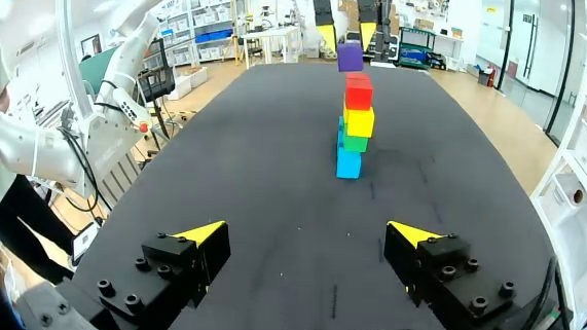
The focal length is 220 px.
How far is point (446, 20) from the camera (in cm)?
355.9
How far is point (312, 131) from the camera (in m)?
0.392
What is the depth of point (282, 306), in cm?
15.7
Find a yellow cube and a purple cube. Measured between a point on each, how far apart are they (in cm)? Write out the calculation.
Yellow cube: at (360, 120), depth ≈ 25.8 cm
Purple cube: at (351, 53), depth ≈ 23.9 cm
Offset in the image plane ≈ 8.0 cm
Depth offset = 25.8 - 23.9 = 1.9 cm
Total distance = sqrt(offset in the image plane^2 + depth offset^2) = sqrt(8.0^2 + 1.9^2) = 8.2 cm
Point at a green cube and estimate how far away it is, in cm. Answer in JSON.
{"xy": [357, 145], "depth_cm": 27.3}
